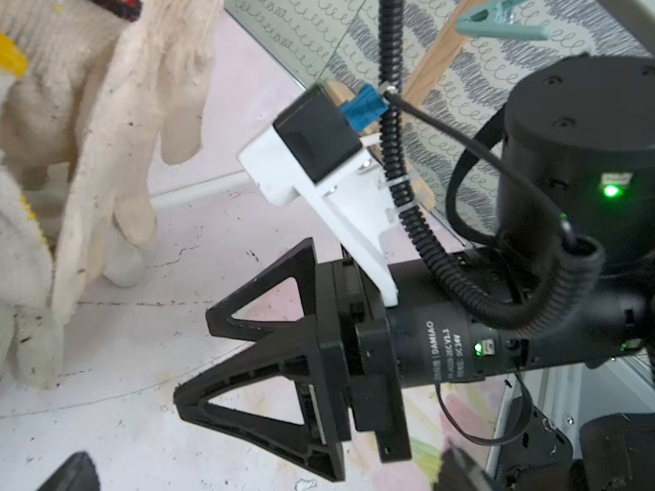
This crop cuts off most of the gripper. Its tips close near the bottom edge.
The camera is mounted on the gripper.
Prompt: What side-to-side motion aligns the claw with the glove at (146, 94) (m)? Use signs: + is left.
Response: 0.068

Prompt: how much further does the gripper need to advance to be level with the glove at (146, 94)
Use m.
Response: 0.187

Prompt: From the hand camera, give the glove at (146, 94)'s vertical offset from the gripper centerline. Use m. Use signs: + is down.
Response: -0.044

